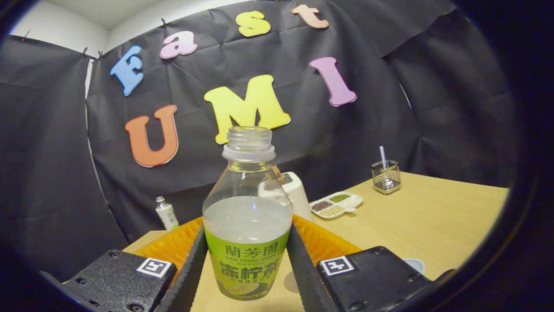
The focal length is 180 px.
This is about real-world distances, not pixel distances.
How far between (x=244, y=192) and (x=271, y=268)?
0.235ft

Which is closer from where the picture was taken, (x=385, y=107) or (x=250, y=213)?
(x=250, y=213)

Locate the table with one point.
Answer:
[424,219]

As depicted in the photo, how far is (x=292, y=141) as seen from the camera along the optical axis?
2.467 ft

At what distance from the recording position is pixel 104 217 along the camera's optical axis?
0.54 metres

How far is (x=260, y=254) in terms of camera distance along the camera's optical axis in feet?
0.32

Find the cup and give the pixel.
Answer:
(414,264)

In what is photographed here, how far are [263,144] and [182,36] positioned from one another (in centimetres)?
107.9

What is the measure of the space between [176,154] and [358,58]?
3.531ft

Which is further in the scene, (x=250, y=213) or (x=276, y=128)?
(x=276, y=128)

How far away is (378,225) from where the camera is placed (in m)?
0.37

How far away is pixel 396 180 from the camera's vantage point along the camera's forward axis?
1.673 ft

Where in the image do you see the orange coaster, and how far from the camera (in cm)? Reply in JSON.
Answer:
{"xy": [168, 246], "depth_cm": 8.3}

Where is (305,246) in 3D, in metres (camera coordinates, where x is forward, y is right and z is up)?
(0.094, 0.018, -0.061)

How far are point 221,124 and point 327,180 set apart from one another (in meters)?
0.53

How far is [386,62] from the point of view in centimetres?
78.6

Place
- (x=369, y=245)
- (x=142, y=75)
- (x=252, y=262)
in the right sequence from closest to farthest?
(x=252, y=262), (x=369, y=245), (x=142, y=75)

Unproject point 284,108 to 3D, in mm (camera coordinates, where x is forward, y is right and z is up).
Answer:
(754, 34, 230)

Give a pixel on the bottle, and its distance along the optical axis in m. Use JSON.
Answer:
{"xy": [247, 219], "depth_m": 0.097}

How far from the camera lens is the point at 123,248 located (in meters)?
0.56

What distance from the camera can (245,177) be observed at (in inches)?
4.15
